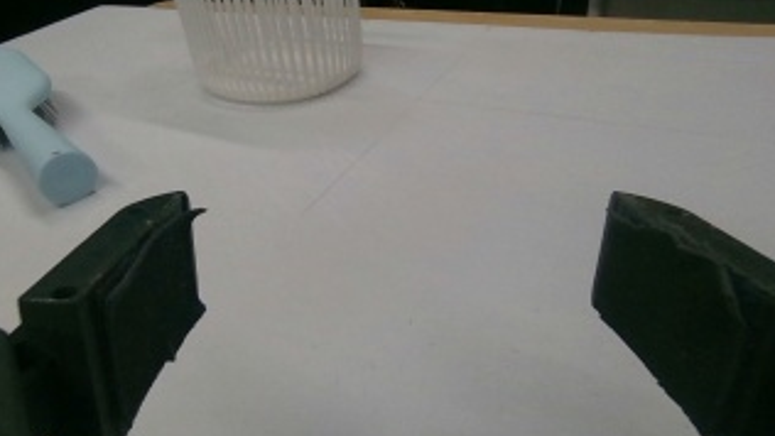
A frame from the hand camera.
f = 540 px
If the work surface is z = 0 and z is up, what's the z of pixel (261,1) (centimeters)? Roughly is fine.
~7 centimetres
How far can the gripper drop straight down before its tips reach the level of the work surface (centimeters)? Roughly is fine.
~8 centimetres
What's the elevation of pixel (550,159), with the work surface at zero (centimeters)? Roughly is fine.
~0 centimetres
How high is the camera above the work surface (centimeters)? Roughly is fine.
~15 centimetres
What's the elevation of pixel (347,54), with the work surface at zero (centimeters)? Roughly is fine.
~2 centimetres
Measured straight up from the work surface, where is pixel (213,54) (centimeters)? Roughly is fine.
~3 centimetres
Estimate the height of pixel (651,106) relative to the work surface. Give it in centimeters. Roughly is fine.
~0 centimetres
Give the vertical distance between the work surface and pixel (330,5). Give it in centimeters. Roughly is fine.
~6 centimetres
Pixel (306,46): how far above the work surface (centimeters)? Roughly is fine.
~4 centimetres
